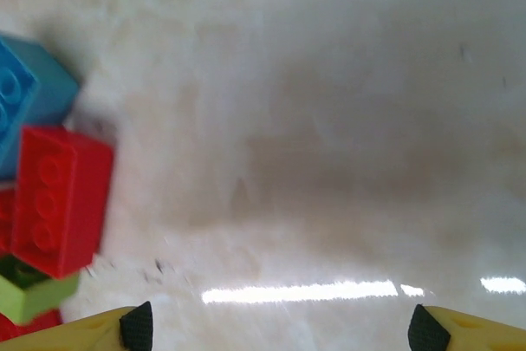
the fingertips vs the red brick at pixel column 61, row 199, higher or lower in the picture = lower
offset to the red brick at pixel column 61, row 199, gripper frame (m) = 0.10 left; 0.01 up; 0.07 forward
